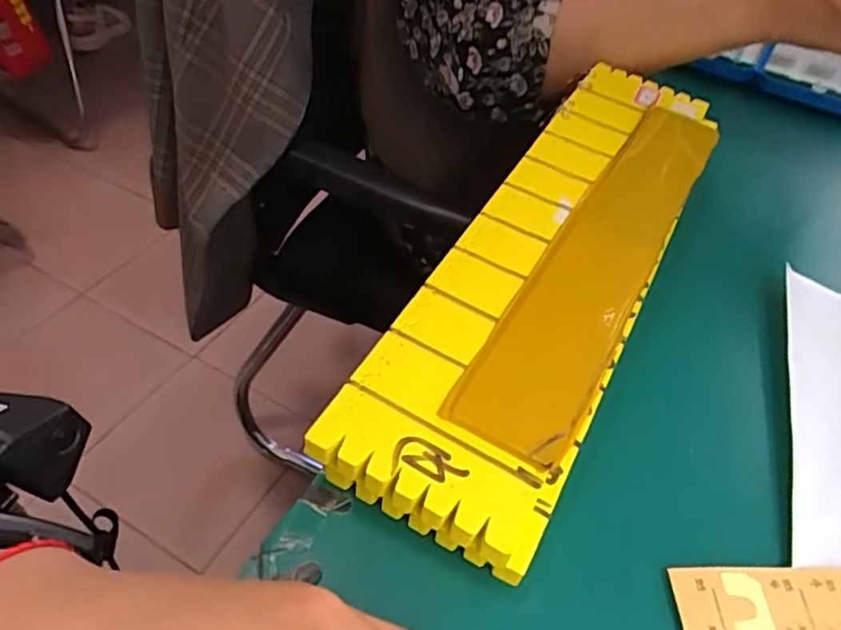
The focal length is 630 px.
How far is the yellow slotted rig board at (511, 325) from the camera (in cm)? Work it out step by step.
Opposite edges: (638, 77), (413, 531)
True size ≈ 26.4 cm
Size in pixels = √((638 - 413)² + (531 - 77)²) = 507 px
Depth = focal length · true size / size in pixels = 630 · 26.4 / 507 = 32.8 cm
